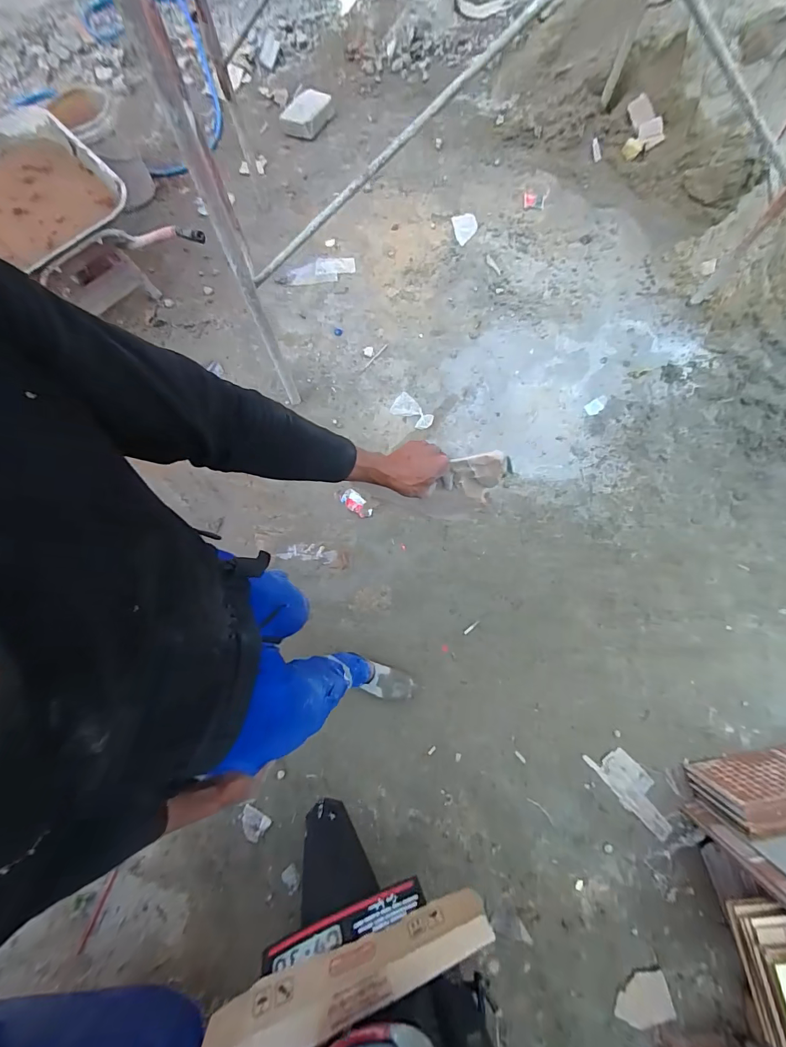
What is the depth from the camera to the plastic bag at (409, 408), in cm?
173.8
